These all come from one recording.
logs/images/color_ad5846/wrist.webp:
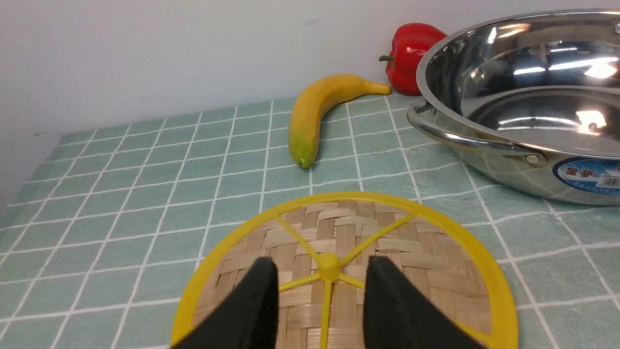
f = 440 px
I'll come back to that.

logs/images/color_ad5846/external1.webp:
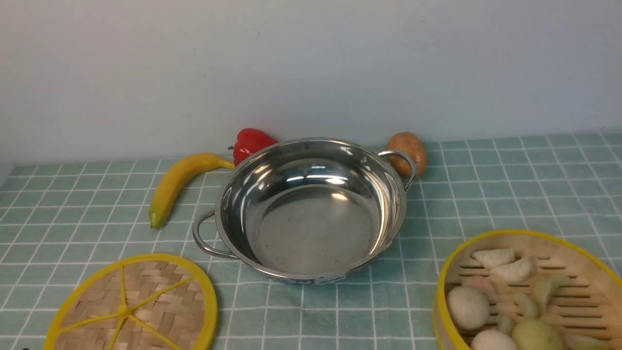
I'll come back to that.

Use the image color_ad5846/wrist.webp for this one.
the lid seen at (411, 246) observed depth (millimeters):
294
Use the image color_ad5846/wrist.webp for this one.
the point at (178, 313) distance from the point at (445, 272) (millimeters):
178
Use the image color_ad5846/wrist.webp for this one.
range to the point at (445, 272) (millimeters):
277
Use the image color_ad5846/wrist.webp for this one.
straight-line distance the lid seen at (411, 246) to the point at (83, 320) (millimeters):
247
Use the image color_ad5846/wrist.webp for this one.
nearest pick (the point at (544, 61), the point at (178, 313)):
point at (178, 313)
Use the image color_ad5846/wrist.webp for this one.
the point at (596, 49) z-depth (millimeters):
444
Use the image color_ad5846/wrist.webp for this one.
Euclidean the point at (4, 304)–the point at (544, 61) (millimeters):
553
